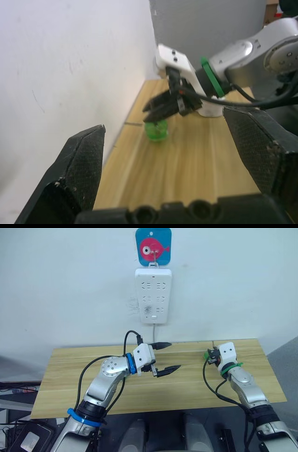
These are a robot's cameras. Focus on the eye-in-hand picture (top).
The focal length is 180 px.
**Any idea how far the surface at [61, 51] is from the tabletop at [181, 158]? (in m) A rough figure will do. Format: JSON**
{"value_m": 0.24}

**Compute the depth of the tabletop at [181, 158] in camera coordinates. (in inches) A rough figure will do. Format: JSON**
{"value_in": 12}

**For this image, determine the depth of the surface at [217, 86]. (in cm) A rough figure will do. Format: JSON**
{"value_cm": 27}

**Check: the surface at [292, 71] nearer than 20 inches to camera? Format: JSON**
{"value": true}

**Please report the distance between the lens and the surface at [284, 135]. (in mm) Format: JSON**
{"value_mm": 66}

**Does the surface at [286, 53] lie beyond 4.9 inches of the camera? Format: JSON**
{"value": true}

